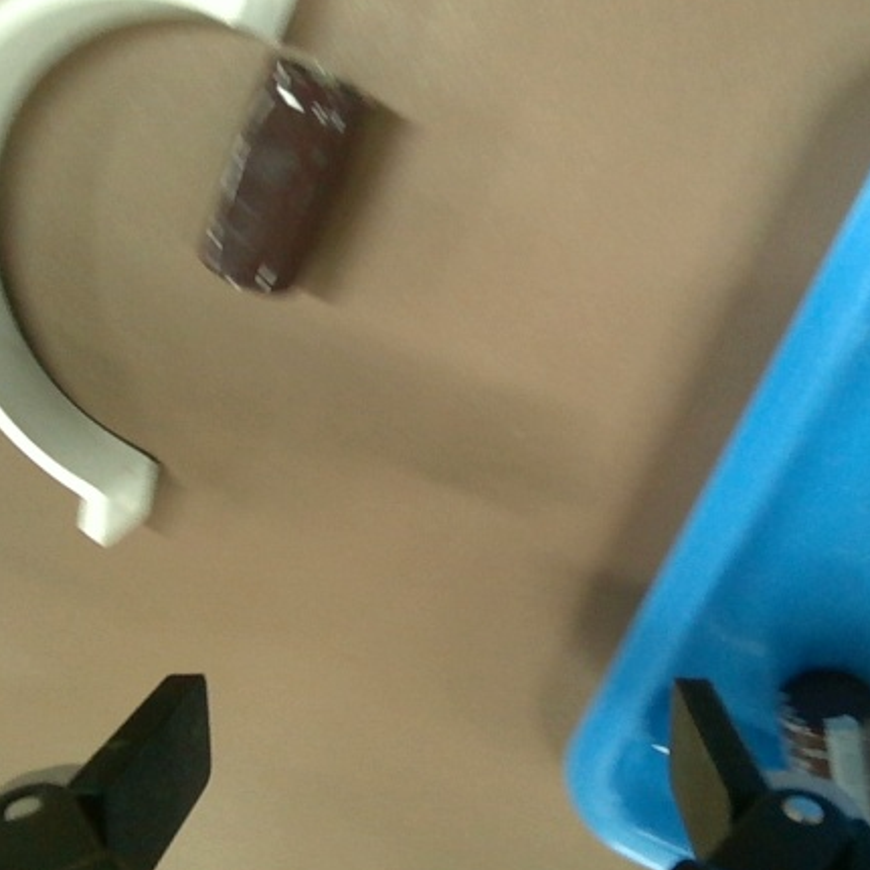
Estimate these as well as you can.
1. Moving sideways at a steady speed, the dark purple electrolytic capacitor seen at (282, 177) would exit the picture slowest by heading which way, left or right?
right
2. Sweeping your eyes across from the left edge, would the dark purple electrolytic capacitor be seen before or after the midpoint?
before
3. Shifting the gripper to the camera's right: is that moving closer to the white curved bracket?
no
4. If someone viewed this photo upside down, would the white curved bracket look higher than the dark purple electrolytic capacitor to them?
no
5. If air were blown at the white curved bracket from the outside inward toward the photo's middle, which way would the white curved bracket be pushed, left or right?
right
